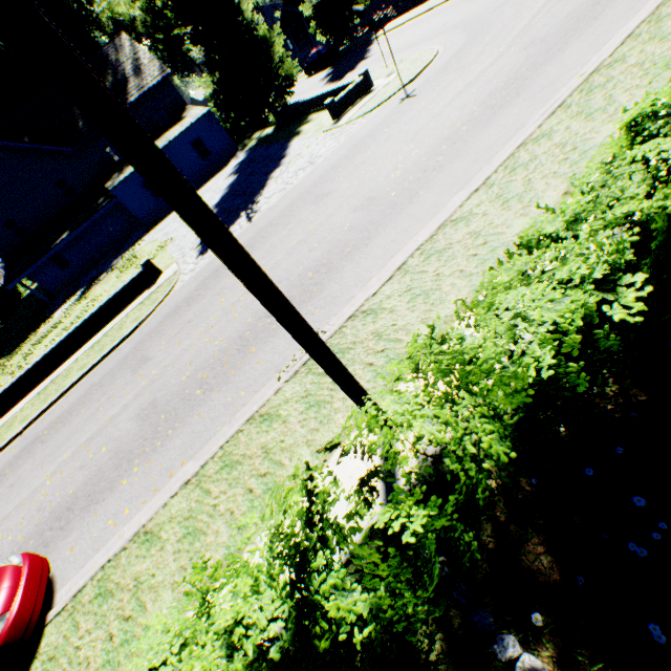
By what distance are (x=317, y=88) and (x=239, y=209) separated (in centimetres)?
1952

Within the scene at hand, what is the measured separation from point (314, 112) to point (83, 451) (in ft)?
75.1

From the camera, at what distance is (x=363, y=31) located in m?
34.0

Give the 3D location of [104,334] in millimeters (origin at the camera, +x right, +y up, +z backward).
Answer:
(-9776, 22, -14188)

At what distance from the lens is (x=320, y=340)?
3391 mm

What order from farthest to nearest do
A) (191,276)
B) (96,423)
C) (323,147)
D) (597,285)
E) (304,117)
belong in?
(304,117), (323,147), (191,276), (96,423), (597,285)

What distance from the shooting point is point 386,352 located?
5469 millimetres

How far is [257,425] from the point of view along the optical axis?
19.5ft

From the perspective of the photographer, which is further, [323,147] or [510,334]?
[323,147]

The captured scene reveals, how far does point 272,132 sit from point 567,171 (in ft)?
83.1

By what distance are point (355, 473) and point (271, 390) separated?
2.56 metres

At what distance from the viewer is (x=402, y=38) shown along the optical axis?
23.2 meters

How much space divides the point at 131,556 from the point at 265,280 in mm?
5582

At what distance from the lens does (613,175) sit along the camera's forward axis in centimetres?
321

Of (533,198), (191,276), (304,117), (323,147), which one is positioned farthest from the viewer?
(304,117)

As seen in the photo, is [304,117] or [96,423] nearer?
[96,423]

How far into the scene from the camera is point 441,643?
10.00 feet

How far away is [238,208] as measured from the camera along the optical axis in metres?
16.5

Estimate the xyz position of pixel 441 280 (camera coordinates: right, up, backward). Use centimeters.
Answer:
(186, 96, -588)

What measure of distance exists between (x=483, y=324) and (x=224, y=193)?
21.1m

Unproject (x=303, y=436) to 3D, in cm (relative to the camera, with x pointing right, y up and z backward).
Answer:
(-50, -158, -524)

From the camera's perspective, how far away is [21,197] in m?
26.6

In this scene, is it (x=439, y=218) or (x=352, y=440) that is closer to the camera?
(x=352, y=440)
